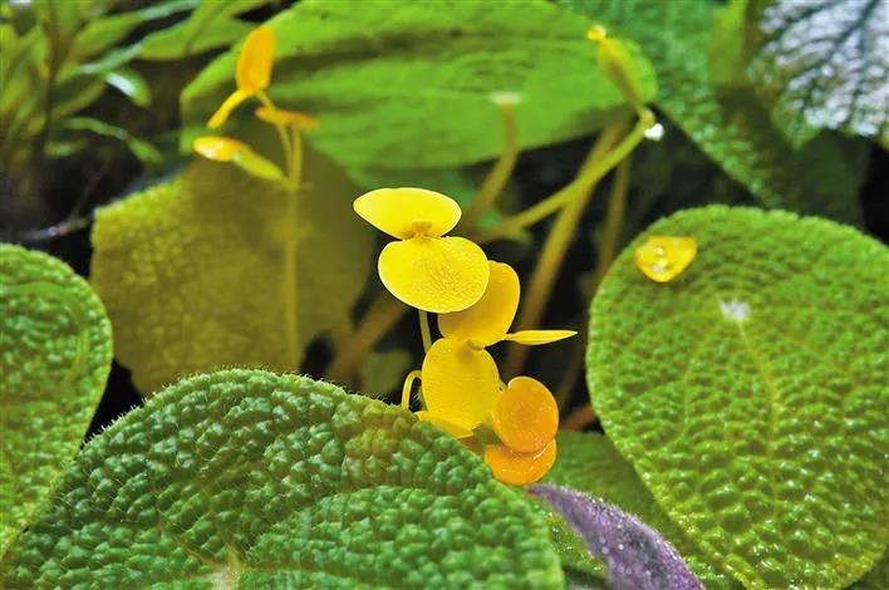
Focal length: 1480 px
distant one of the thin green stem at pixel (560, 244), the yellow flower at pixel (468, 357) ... the thin green stem
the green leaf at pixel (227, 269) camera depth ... 11.5 in
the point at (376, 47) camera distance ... 11.4 in
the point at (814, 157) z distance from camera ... 12.5 in
